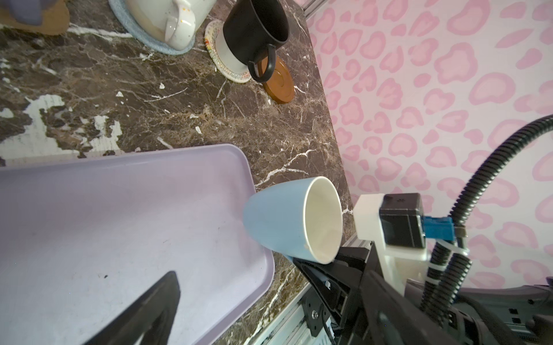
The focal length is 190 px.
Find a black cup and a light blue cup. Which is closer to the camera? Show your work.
Black cup: pixel (256, 29), depth ≈ 26.9 cm
Light blue cup: pixel (292, 214), depth ≈ 18.7 cm
Depths: 18.7 < 26.9
Closer: light blue cup
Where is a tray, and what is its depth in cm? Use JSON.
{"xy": [106, 222], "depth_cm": 19.1}
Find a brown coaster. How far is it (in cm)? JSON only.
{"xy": [279, 86], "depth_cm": 43.9}
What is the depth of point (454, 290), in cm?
13.0
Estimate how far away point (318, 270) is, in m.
0.219
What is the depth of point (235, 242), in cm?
28.7
